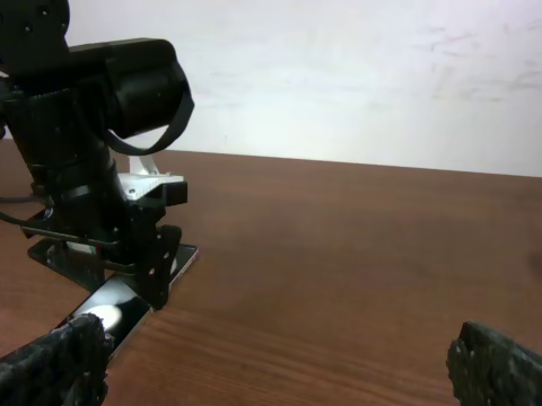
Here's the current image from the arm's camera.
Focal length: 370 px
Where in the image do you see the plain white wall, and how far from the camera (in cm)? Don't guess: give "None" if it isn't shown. (400,78), 53.8 cm
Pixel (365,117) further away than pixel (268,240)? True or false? True.
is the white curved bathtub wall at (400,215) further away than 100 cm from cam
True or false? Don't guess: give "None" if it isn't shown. None
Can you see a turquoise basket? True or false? False.
